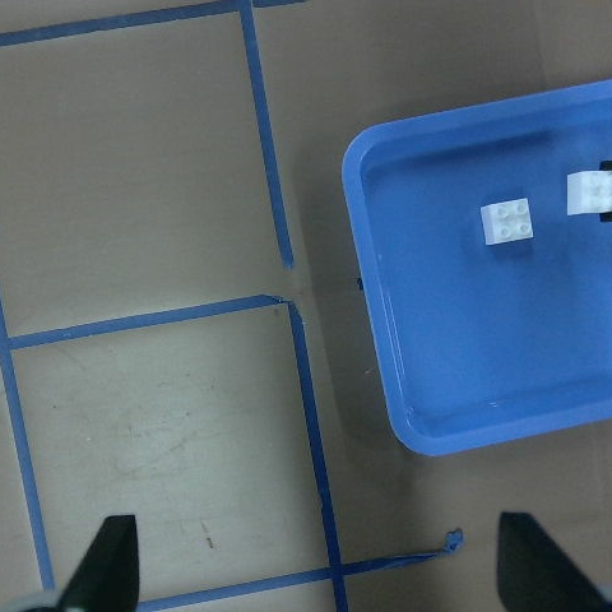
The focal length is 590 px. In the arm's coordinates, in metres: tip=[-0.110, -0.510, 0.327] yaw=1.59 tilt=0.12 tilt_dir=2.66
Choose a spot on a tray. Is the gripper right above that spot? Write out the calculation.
Tray: pixel (501, 370)
Going straight down, the gripper lands at: (271, 373)
Error right in the image: about 0.196 m
Error up in the image: about -0.003 m
Image right, in the arm's axes = (cos(yaw), sin(yaw)) = (cos(1.59), sin(1.59)) = (-0.019, 1.000)
Image up, in the arm's axes = (-sin(yaw), cos(yaw)) = (-1.000, -0.019)
Move = error right * image right + error up * image up = 0.196 * (-0.019, 1.000) + (-0.003) * (-1.000, -0.019) = (-0.001, 0.196) m
Target = tip + move = (-0.110, -0.510) + (-0.001, 0.196) = (-0.111, -0.314) m
Length of the move = sqrt((-0.001)^2 + 0.196^2) = 0.196 m
Lined up (within 0.02 m)? 0.196 >= 0.02, so no
